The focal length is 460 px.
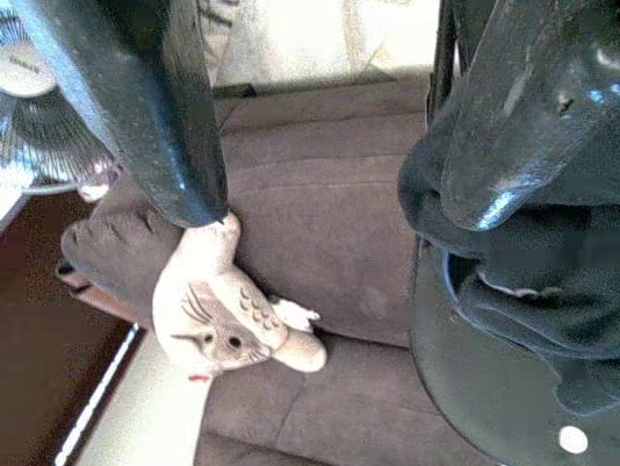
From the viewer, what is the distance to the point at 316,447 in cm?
67.4

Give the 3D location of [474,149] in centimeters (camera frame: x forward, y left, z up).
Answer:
(8.5, -3.0, 1.5)

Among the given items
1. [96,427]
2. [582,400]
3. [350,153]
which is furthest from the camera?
[96,427]

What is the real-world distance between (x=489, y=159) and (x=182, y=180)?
0.052m

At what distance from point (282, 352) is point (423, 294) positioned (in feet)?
1.502

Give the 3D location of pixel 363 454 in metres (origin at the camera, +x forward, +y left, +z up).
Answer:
(0.638, -0.076, -0.312)

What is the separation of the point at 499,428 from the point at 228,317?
42.1 centimetres

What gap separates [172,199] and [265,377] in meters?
0.692

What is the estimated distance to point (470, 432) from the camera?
0.248 metres

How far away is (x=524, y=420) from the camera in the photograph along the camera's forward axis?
23.4 centimetres

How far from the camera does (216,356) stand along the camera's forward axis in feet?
2.006

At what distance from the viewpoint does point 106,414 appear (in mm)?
1062

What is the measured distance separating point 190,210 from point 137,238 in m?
0.522

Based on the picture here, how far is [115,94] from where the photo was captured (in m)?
0.059

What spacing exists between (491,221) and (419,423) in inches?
22.94

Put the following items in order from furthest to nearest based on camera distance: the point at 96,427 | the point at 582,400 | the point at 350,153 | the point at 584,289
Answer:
the point at 96,427 > the point at 350,153 > the point at 582,400 > the point at 584,289

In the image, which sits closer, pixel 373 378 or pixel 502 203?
pixel 502 203

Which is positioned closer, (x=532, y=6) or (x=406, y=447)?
(x=532, y=6)

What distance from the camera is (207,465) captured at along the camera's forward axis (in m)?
0.746

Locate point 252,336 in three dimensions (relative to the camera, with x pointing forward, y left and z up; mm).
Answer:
(640, 79, -142)

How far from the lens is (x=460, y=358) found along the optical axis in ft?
0.840

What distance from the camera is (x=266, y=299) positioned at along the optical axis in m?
0.655

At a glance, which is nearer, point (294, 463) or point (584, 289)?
point (584, 289)
